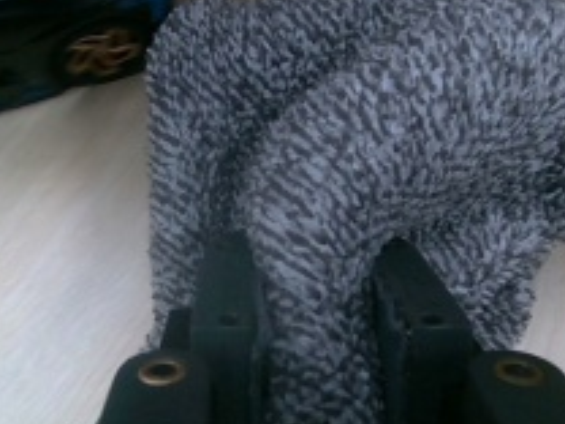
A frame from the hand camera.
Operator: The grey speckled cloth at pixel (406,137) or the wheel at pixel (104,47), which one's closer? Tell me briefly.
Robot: Looks like the grey speckled cloth.
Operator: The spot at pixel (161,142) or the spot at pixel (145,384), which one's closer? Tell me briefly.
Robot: Looks like the spot at pixel (145,384).
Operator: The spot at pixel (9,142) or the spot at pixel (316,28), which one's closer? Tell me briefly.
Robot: Looks like the spot at pixel (316,28).
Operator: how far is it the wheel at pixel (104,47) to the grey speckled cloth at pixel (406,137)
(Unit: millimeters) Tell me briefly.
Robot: Looks like 83 mm.
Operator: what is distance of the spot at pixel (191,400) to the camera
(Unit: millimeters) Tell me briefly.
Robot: About 60 mm from the camera.
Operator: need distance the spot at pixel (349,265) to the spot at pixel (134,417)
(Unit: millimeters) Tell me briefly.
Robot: Looks like 33 mm.
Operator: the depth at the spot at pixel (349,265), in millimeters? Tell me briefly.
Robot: Close to 76 mm.
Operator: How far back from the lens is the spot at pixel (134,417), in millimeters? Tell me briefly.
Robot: Roughly 59 mm.
